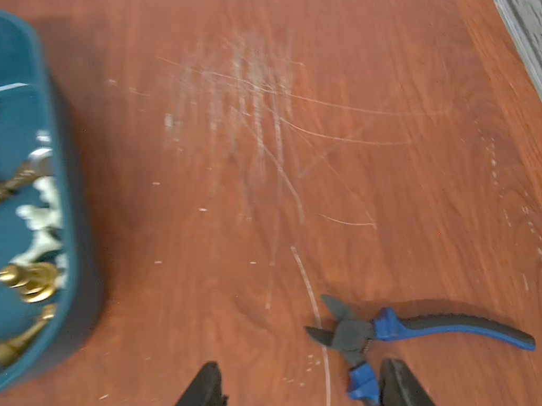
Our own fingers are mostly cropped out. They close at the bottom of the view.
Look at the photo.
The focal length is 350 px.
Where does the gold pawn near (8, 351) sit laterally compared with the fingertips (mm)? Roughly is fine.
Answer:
188 mm left.
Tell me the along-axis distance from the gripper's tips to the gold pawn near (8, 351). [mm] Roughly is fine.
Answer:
89 mm.
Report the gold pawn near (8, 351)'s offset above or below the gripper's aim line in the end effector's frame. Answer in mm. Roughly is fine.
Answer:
97 mm down.
